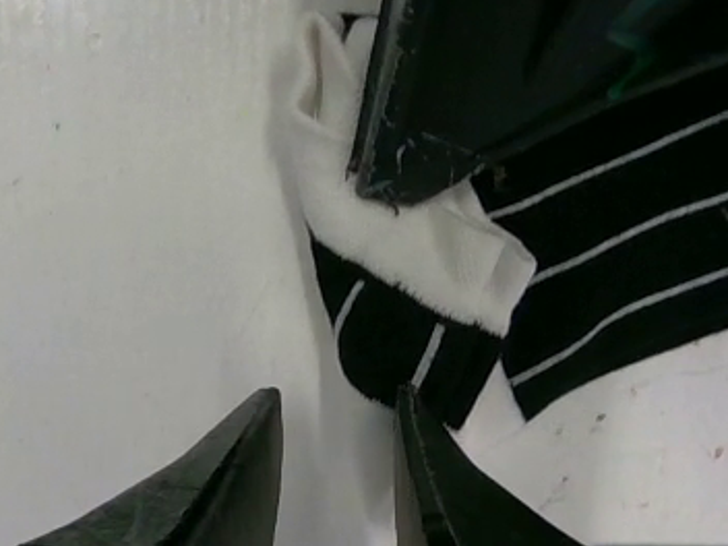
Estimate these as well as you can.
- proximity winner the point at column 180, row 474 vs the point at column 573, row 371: The point at column 180, row 474
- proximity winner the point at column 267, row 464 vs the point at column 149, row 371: The point at column 267, row 464
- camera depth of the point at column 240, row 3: 15.5 centimeters
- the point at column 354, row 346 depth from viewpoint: 15.9 centimeters
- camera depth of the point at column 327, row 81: 15.6 centimeters
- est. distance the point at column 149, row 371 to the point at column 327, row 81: 6.8 centimeters
